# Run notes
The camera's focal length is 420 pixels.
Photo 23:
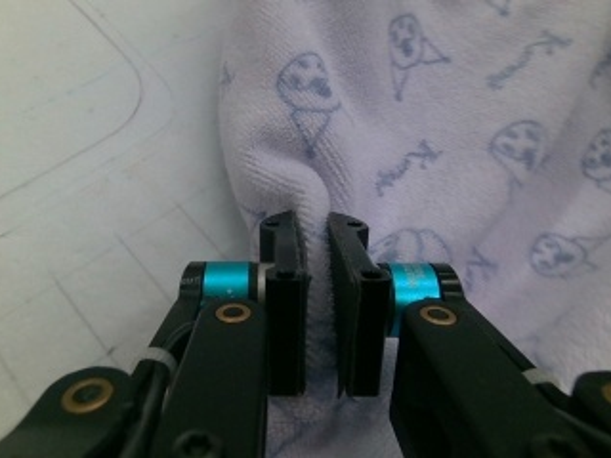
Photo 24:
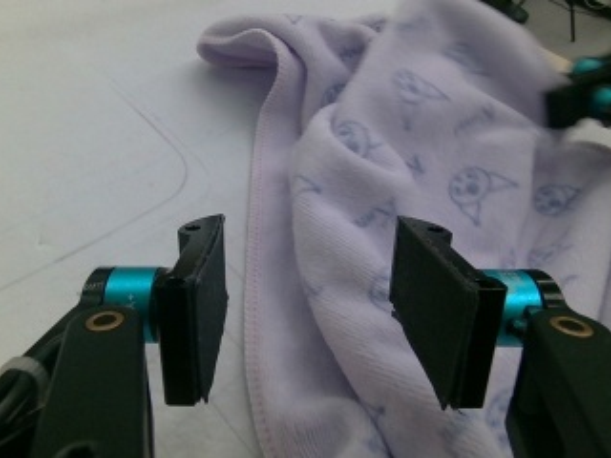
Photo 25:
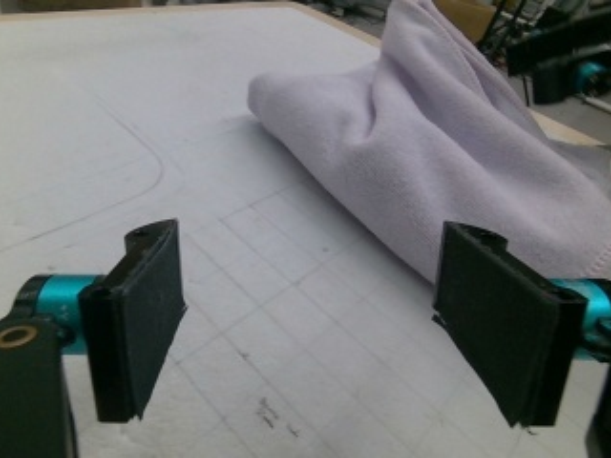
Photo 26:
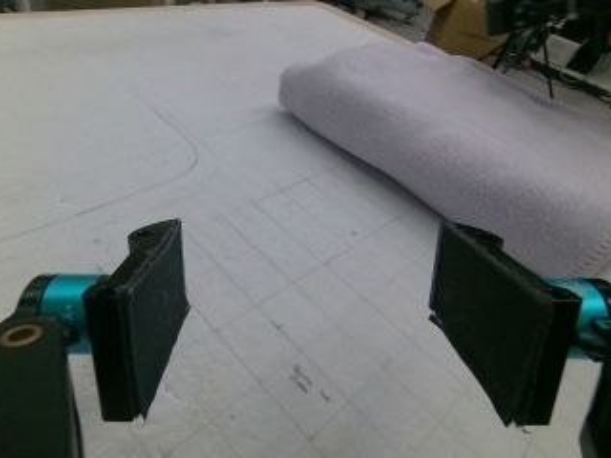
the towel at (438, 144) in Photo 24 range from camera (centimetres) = 19.7
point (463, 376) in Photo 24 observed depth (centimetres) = 7.4
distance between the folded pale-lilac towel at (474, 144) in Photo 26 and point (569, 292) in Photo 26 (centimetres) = 15.3
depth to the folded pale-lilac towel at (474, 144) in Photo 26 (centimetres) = 21.1
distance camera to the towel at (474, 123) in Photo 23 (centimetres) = 13.9
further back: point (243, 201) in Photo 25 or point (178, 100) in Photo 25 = point (178, 100) in Photo 25
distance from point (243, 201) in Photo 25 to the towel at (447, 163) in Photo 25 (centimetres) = 9.9
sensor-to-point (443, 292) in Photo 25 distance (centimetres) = 10.2
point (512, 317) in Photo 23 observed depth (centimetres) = 11.2
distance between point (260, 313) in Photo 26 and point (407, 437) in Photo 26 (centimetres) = 6.4
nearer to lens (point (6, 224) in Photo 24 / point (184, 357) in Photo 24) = point (184, 357) in Photo 24
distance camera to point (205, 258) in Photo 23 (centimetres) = 11.7
